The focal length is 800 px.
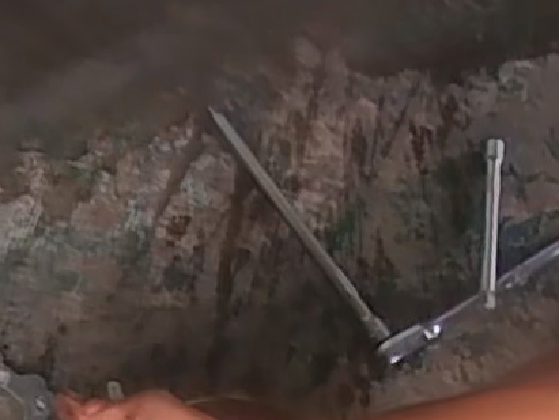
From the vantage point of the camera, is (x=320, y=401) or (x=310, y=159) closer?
(x=320, y=401)

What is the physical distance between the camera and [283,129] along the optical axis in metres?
0.67

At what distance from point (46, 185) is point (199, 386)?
0.21 meters

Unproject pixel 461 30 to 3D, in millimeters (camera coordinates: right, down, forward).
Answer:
(157, -155, 716)

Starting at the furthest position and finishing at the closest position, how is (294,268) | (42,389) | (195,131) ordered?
(195,131)
(294,268)
(42,389)

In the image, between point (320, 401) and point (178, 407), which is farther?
point (320, 401)

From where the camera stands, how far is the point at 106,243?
24.27 inches

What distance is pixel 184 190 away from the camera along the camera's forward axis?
64.2 centimetres

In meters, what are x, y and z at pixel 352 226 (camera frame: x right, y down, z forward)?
(0.056, 0.013, 0.623)

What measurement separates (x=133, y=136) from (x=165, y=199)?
0.07 metres

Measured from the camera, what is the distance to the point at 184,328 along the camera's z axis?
58.0 centimetres

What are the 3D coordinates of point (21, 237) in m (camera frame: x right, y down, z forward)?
(-0.204, 0.021, 0.617)

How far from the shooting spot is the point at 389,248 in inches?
24.15

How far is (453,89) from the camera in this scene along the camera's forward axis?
685mm

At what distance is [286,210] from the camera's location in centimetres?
62.8

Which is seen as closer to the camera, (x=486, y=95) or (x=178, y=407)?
(x=178, y=407)

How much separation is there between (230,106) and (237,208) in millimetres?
99

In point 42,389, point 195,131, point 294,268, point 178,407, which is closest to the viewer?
point 178,407

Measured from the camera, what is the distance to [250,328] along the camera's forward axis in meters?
0.58

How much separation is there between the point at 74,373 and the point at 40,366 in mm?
25

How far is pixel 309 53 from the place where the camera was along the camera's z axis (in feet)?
2.29

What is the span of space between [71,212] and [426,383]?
0.994 ft

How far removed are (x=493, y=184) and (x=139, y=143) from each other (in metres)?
0.28
